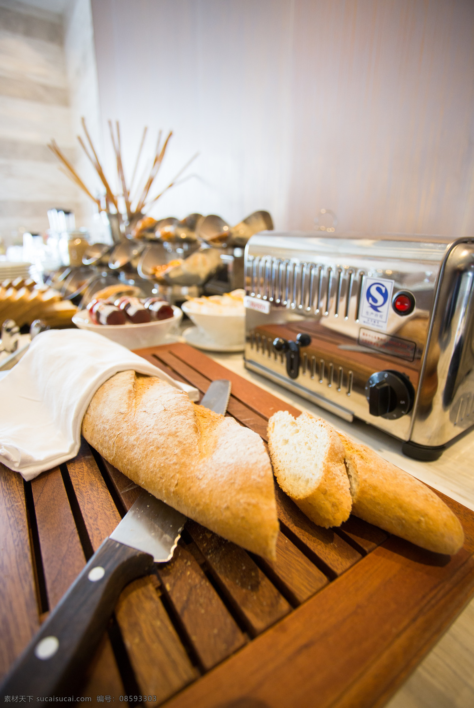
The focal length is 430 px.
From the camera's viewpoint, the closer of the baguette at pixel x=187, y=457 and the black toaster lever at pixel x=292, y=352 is the baguette.
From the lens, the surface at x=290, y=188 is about 0.84 m away.
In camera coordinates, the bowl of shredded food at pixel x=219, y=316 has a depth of 0.68 m.
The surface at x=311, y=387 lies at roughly 0.54 m from the camera.
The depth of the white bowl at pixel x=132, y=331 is 0.67 m.
